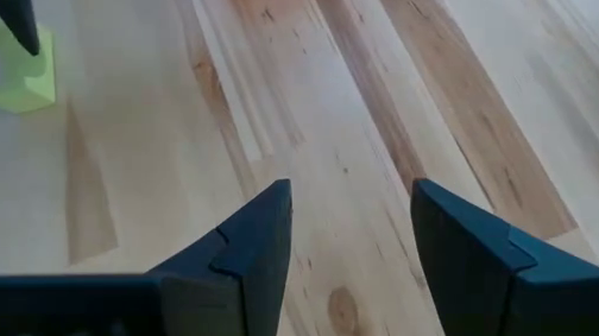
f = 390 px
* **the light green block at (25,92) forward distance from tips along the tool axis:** 16 centimeters
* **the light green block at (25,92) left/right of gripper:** left
